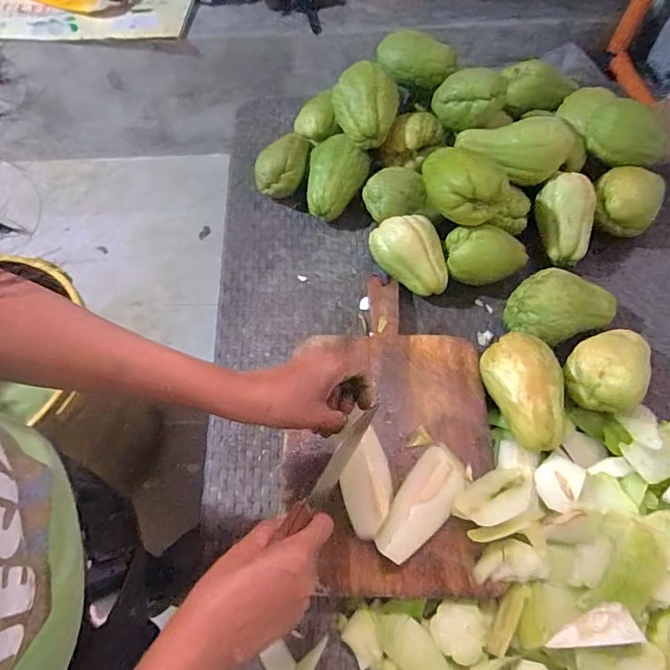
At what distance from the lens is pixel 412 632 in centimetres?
44.7

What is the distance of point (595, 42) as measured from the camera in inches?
60.35

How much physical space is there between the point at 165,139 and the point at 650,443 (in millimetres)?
1827

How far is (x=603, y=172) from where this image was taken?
691mm

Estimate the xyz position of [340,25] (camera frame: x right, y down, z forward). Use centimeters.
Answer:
(1.8, -101.8, 153.8)

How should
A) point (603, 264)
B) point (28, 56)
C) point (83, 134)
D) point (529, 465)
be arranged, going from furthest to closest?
1. point (83, 134)
2. point (28, 56)
3. point (603, 264)
4. point (529, 465)

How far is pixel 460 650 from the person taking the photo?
43.2 cm

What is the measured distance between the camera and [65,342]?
33.6 centimetres

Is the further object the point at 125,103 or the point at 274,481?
the point at 125,103

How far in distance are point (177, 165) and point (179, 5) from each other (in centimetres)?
51.3

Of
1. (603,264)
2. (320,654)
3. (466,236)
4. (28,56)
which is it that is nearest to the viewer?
(320,654)

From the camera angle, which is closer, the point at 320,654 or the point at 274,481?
the point at 320,654

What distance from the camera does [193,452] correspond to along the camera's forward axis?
130.0 cm

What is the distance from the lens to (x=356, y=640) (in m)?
0.450

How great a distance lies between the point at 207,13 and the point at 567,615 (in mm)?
1865

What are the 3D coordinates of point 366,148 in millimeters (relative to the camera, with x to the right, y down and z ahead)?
(47, -275, 689)

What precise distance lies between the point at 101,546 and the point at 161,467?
870 millimetres

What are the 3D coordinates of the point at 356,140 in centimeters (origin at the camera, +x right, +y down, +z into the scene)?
(3.2, -28.4, 68.1)

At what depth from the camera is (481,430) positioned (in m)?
0.528

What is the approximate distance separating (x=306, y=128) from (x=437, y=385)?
1.527ft

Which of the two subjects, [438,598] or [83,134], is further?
[83,134]

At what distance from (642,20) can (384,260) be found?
1.495m

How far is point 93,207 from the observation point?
5.903 feet
